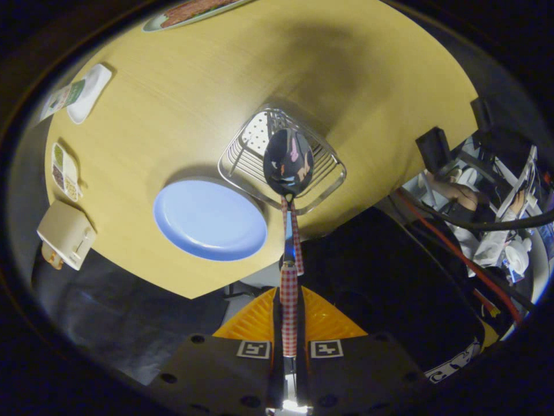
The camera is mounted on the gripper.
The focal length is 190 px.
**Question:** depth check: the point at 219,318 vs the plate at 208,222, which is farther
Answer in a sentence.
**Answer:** That's the point at 219,318.

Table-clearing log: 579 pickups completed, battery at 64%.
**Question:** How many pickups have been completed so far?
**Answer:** 579 pickups have been completed so far.

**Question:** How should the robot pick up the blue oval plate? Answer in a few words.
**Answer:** Grip the rim, keep it level

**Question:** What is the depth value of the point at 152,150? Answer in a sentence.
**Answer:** I'd say 9.1 inches.

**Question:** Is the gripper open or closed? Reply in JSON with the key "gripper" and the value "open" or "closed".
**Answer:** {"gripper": "closed"}

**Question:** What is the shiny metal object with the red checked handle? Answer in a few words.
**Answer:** A spoon

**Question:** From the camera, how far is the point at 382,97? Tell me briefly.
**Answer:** About 7.0 inches from the camera.

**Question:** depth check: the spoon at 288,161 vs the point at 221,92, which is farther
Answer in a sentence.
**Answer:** The point at 221,92, it's more distant.

